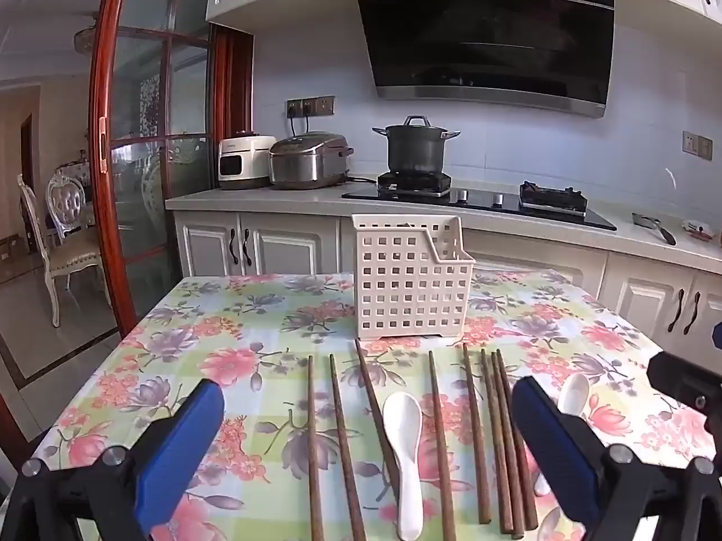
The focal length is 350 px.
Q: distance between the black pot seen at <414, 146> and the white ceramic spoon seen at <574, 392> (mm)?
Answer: About 915 mm.
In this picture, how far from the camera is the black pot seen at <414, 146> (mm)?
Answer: About 1036 mm.
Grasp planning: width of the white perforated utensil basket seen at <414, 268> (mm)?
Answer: About 145 mm.
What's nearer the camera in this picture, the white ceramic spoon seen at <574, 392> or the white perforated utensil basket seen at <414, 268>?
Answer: The white ceramic spoon.
